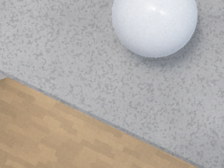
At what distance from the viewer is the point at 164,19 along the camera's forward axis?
189 millimetres

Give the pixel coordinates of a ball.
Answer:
[154, 14]

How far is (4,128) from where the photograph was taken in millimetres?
956

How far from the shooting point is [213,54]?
22.8cm

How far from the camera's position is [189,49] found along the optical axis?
22.8cm
